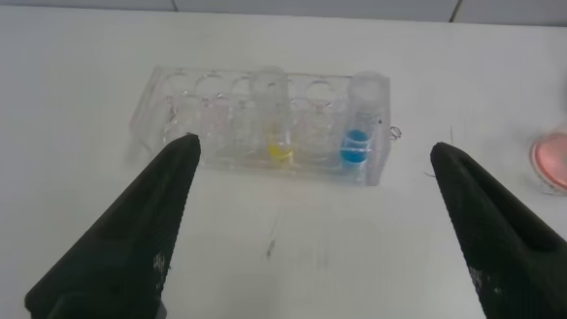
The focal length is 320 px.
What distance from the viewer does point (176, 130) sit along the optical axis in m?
0.37

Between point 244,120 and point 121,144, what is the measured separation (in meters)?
0.14

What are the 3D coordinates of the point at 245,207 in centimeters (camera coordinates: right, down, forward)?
(-3.9, 4.9, 32.0)

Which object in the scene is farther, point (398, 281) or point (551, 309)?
point (398, 281)

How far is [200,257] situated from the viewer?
300mm

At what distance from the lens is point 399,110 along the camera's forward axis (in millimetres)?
366

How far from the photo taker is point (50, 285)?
66 mm

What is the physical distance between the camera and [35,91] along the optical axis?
0.41m

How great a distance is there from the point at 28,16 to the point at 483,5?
0.66 meters

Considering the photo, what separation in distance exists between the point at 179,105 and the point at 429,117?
0.30 m

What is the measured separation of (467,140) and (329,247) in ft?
0.64

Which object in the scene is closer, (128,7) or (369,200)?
(369,200)

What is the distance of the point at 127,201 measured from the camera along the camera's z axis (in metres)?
0.09

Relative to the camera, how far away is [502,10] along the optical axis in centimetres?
40.6

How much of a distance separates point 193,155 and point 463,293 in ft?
0.90

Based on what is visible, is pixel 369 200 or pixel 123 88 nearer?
pixel 369 200

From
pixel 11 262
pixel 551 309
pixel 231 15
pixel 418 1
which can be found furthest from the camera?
pixel 231 15

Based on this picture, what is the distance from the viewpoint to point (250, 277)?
28.8 cm

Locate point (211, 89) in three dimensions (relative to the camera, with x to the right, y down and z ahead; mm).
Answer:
(-90, -87, 396)

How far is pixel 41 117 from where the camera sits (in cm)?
39.4

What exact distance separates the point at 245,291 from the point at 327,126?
0.18 meters

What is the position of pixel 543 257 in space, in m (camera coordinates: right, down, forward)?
(0.061, 0.023, 0.072)

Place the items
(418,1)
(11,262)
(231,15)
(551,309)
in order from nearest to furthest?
(551,309), (11,262), (418,1), (231,15)
